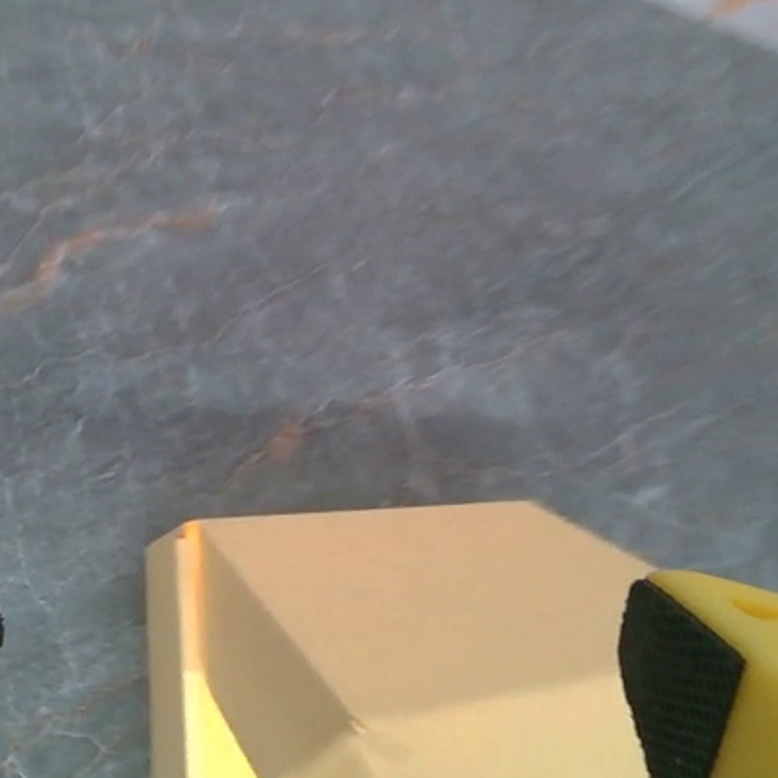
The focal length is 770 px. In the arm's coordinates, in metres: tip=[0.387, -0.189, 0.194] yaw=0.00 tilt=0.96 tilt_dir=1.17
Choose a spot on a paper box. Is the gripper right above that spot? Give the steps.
Paper box: pixel (408, 632)
Spot straight below the gripper: (37, 632)
Gap right in the picture ~ 0.072 m
Gap up in the picture ~ -0.002 m
Picture right, in the arm's axes = (cos(yaw), sin(yaw)) = (cos(0.00), sin(0.00)) = (1.000, 0.000)
Picture up, in the arm's axes = (-sin(yaw), cos(yaw)) = (0.000, 1.000)
Move = gap right * picture right + gap up * picture up = 0.072 * (1.000, 0.000) + (-0.002) * (0.000, 1.000) = (0.072, -0.002) m
Goal = tip + move = (0.387, -0.189) + (0.072, -0.002) = (0.459, -0.191) m
Length of the move = sqrt(0.072**2 + (-0.002)**2) = 0.072 m
Lined up (within 0.02 m)? 0.072 >= 0.02, so no
